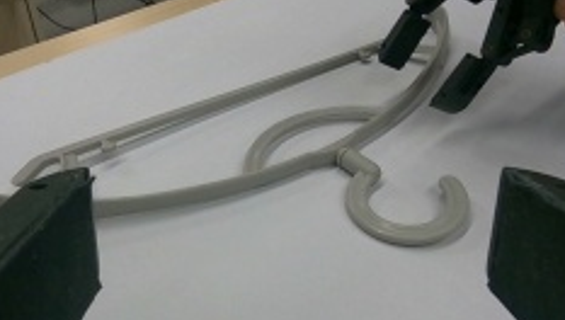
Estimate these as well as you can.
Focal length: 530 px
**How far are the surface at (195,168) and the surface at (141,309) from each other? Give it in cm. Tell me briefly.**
Roughly 10.8 cm in a straight line.

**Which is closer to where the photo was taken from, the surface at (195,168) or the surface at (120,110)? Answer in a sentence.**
The surface at (195,168) is nearer the lens.

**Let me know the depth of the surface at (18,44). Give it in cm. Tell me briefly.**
Estimated at 166.7 cm.

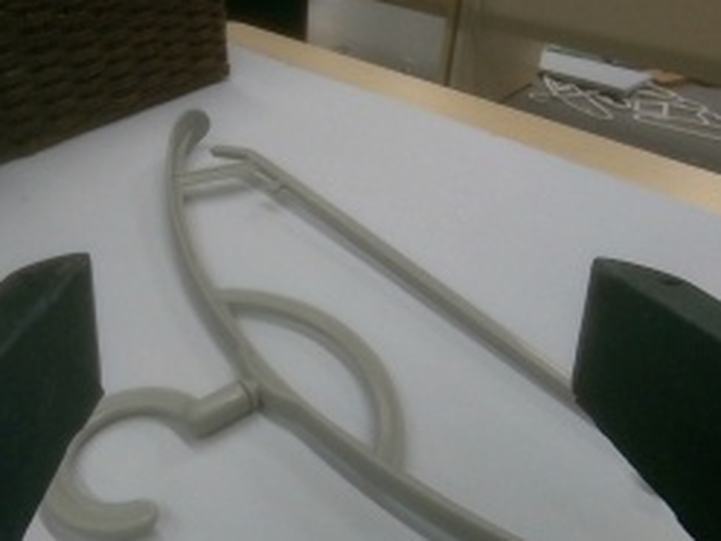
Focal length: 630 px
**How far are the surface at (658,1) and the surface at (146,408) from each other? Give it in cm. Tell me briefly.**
Roughly 157.0 cm in a straight line.

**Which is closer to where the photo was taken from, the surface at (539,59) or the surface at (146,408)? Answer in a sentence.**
The surface at (146,408) is nearer the lens.

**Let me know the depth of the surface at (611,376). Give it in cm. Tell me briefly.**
Estimated at 9.5 cm.

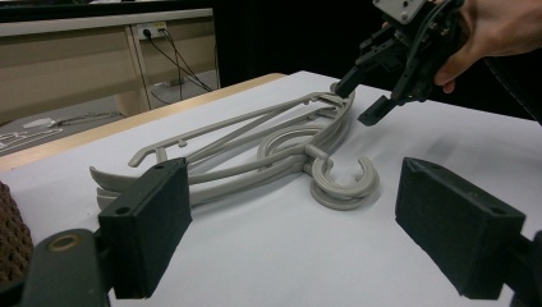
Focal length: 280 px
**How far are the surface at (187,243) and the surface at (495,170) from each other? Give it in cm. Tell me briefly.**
Roughly 36.8 cm in a straight line.

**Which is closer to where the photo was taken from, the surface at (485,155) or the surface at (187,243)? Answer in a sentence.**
The surface at (187,243) is nearer the lens.

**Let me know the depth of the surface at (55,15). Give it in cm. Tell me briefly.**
Estimated at 87.9 cm.

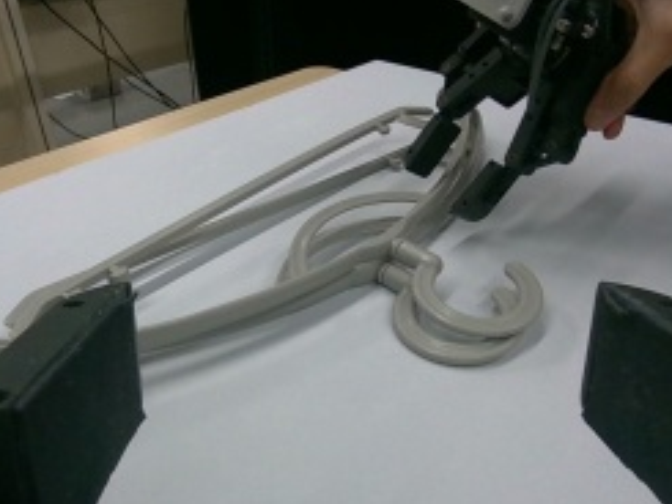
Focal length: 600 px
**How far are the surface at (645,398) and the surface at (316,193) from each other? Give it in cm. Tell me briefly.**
Roughly 34.2 cm in a straight line.

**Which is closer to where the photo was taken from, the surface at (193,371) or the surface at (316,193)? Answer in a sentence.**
The surface at (193,371) is nearer the lens.

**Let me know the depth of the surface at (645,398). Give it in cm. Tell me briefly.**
Estimated at 8.6 cm.

